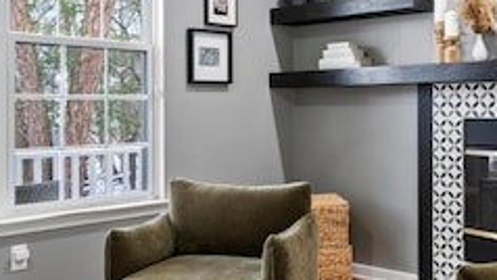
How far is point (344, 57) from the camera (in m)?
4.48
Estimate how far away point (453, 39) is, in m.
4.00
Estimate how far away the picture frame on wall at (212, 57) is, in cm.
434.0
